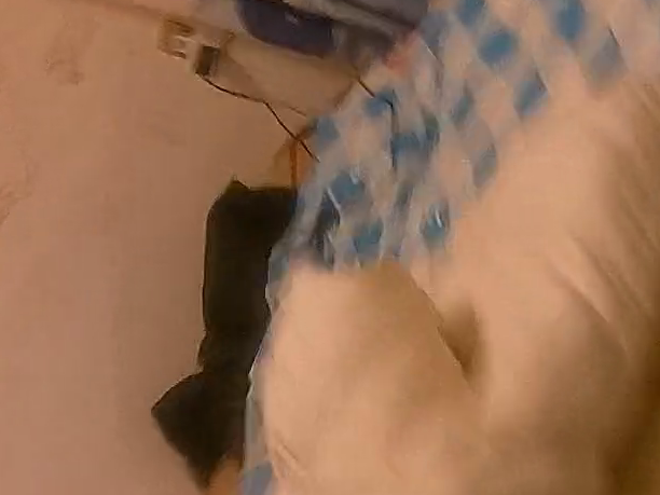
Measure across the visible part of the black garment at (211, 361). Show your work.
True size: about 49.5 cm
Endpoints: (189, 466), (249, 187)
Size in the image = sqrt((249 - 189)^2 + (466 - 187)^2) = 285 px
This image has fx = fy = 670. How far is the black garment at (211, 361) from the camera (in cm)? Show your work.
Distance from the camera = focal length * true size / size in the image = 670 * 49.5 / 285 = 116.4 cm
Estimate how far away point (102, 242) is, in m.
1.289
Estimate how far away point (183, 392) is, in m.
1.080
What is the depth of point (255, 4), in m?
1.140
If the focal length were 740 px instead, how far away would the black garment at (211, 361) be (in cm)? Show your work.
Distance from the camera = focal length * true size / size in the image = 740 * 49.5 / 285 = 128.5 cm
